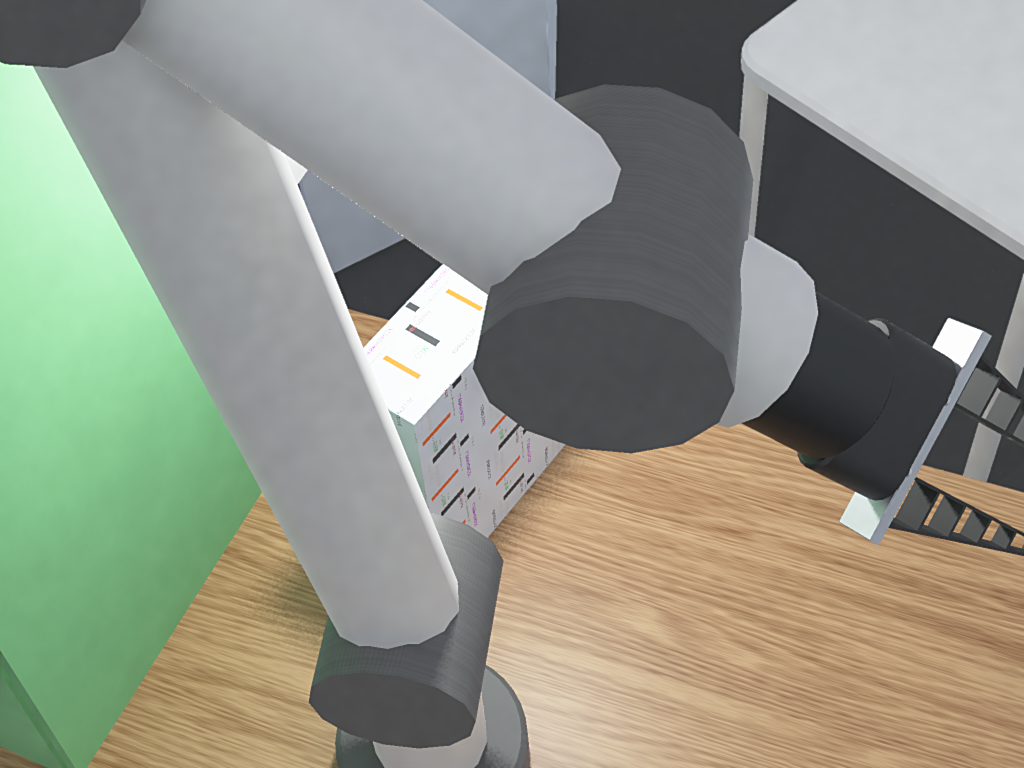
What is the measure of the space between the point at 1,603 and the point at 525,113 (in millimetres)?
520

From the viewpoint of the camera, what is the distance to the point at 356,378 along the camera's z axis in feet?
2.519

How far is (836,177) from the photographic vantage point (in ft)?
7.711

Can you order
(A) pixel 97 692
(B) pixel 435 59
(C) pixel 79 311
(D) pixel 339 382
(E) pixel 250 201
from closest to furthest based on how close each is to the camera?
(B) pixel 435 59 < (E) pixel 250 201 < (D) pixel 339 382 < (C) pixel 79 311 < (A) pixel 97 692

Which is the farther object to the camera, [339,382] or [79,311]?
[79,311]

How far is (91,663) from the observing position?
108.7 centimetres

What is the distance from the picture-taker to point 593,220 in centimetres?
59.8

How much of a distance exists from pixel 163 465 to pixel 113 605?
0.095 meters

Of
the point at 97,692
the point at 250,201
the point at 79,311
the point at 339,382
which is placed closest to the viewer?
the point at 250,201

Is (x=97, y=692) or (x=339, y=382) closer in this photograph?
(x=339, y=382)

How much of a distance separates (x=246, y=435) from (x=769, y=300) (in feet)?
0.846

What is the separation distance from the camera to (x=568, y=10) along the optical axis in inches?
101.45

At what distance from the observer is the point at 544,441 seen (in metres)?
1.221

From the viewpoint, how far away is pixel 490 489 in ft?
3.864

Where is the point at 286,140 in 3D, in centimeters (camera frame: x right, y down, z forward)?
(-7.7, -8.4, 58.4)

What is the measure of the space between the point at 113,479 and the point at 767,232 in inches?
55.75

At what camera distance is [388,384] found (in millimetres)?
1044

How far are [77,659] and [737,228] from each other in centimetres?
61.0

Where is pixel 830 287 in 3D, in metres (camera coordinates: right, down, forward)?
(0.419, -0.127, 2.237)

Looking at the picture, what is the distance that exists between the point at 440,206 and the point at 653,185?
0.256ft

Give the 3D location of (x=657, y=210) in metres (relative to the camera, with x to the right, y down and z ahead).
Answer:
(0.051, -0.061, 0.602)

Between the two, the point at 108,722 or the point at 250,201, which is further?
the point at 108,722

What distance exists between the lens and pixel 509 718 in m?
1.096
